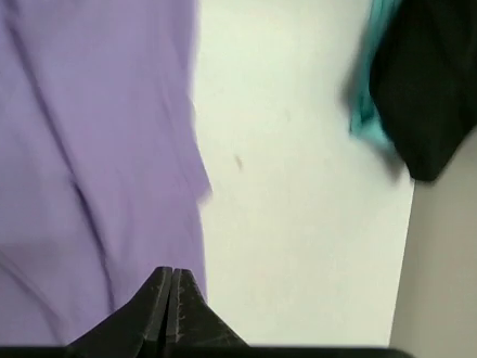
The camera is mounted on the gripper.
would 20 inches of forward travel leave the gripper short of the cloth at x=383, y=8 No
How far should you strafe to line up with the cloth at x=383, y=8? Right by 20.6 centimeters
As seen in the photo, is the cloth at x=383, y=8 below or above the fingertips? Above
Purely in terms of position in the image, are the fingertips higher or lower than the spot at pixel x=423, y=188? Lower
